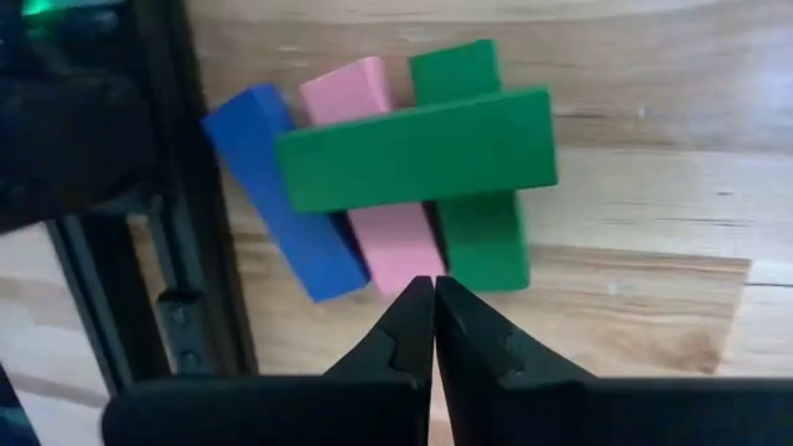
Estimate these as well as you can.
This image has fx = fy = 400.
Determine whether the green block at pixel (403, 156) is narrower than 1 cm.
No.
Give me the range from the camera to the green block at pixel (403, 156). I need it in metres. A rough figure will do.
0.11 m or so.
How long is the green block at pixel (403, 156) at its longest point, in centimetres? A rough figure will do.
I'd put the green block at pixel (403, 156) at 8 cm.
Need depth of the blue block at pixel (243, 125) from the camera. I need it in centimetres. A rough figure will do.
About 14 cm from the camera.
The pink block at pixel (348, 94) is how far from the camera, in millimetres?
It's 117 mm away.
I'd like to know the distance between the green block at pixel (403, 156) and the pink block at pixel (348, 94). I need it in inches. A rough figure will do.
1 in
